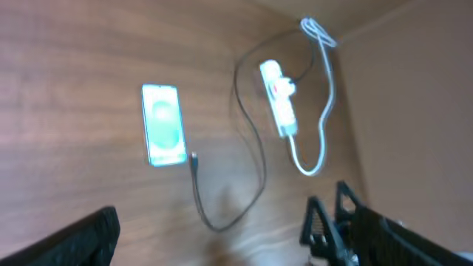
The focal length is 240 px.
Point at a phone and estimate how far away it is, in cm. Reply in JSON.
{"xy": [165, 140], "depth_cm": 43.8}
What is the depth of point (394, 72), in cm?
79.8
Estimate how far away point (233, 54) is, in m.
0.601
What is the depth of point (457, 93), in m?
0.681
